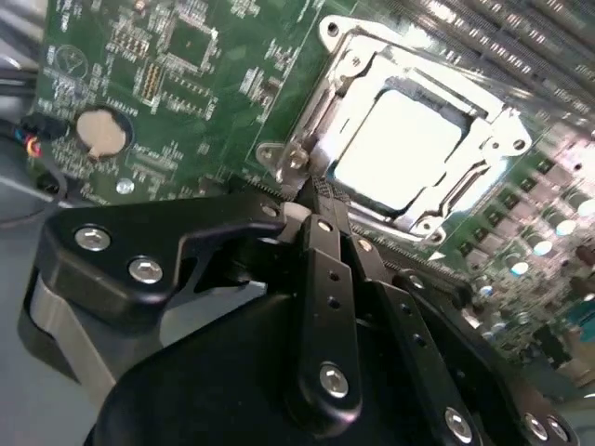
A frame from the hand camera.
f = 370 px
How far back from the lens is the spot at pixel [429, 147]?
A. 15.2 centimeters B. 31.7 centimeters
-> A
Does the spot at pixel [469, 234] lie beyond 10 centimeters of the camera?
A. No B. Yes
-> B
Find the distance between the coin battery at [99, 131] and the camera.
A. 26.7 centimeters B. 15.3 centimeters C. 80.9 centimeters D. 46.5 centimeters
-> B
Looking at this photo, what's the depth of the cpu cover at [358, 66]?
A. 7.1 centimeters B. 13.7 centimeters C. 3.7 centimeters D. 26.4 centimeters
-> B
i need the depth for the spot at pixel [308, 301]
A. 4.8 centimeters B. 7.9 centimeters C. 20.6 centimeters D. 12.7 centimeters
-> B
